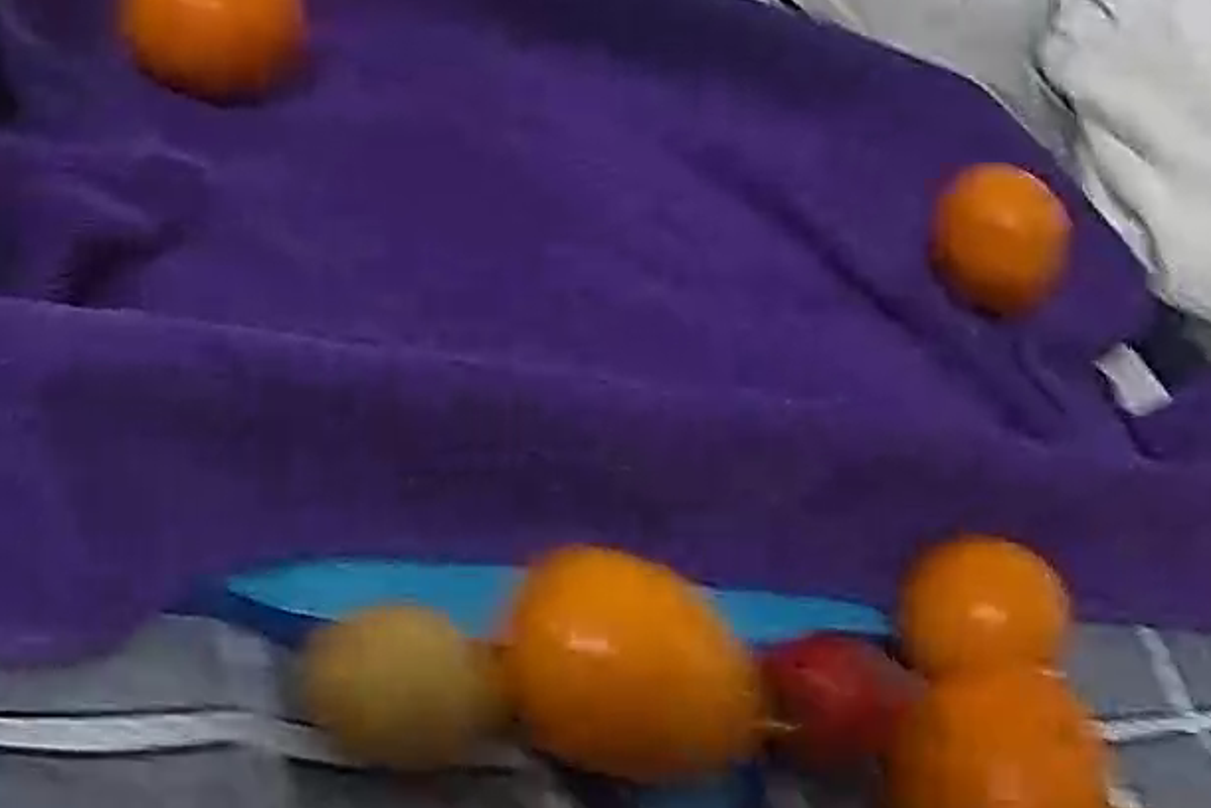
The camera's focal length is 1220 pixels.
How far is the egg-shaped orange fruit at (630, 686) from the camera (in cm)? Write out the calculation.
Real span: about 3.0 cm
Edge pixels: (609, 773), (661, 568)
Span in pixels = sqrt((661 - 609)^2 + (773 - 568)^2) = 211 px
Depth = focal length * real span / span in pixels = 1220 * 3.0 / 211 = 17.3 cm
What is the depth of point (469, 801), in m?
0.17
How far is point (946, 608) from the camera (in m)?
0.20
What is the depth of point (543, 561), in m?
0.17
